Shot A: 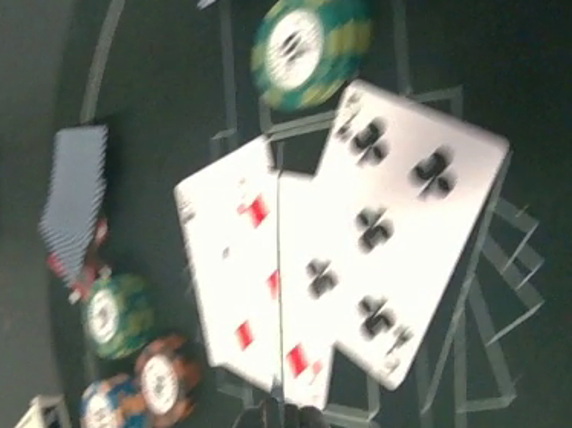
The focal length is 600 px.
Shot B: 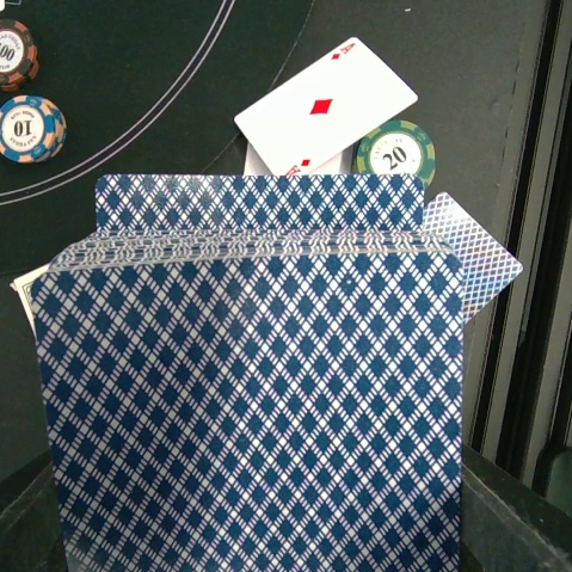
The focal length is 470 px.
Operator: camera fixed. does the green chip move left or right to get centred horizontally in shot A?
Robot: right
